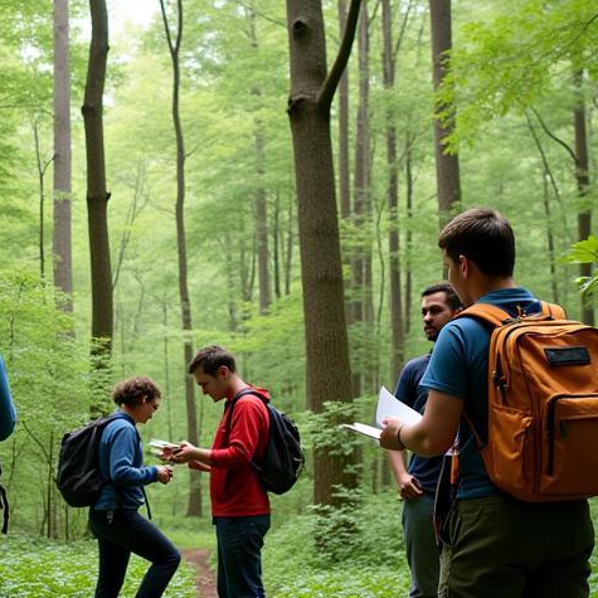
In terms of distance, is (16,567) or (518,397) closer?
(518,397)

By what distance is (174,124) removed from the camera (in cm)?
2270

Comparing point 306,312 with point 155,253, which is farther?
point 155,253

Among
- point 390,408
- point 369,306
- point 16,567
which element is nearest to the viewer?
point 390,408

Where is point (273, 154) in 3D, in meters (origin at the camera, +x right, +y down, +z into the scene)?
(-0.79, -3.96, 23.12)

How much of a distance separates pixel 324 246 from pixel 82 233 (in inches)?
937

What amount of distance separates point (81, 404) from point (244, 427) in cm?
976

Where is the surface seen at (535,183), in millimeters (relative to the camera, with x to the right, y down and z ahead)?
(6176, -2978, 22946)

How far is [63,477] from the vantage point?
5.18 m

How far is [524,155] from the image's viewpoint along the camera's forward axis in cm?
2313

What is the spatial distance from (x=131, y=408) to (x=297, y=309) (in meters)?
15.0

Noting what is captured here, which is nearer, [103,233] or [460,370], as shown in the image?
[460,370]

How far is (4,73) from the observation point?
17.7m

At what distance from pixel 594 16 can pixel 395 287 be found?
38.9 ft

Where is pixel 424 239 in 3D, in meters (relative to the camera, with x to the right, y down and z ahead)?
(2.88, -1.32, 19.84)

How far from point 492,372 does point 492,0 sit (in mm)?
20457

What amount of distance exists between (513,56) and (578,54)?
0.77 metres

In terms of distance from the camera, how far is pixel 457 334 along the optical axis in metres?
2.63

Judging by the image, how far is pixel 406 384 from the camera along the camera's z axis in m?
4.70

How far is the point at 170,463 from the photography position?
212 inches

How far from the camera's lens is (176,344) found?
112ft

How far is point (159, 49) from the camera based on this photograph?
2261 cm

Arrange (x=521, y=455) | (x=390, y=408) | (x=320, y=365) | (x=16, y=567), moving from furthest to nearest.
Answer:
1. (x=320, y=365)
2. (x=16, y=567)
3. (x=390, y=408)
4. (x=521, y=455)
